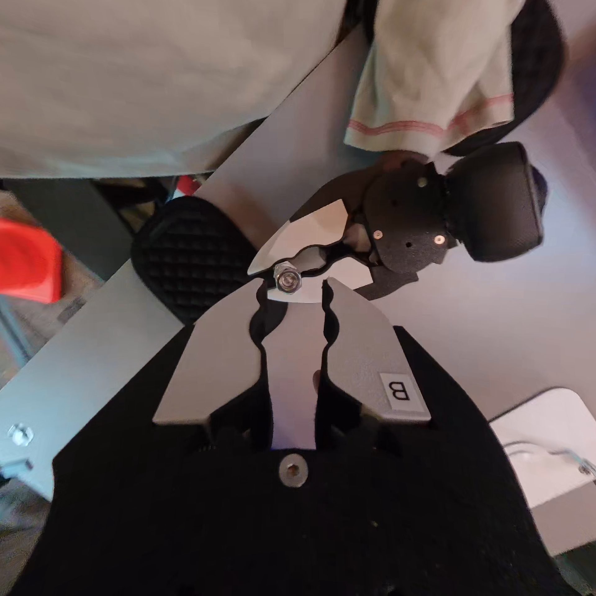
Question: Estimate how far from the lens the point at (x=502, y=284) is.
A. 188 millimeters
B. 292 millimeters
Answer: B.

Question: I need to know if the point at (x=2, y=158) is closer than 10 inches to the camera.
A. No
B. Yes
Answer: B.

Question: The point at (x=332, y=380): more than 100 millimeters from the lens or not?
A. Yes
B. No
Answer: B.

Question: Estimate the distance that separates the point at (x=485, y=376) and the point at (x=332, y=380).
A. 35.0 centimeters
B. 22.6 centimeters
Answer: A.

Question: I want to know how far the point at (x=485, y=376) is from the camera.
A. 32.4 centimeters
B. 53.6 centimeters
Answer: A.

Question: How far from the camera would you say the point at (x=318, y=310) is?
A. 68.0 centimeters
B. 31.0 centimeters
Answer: B.

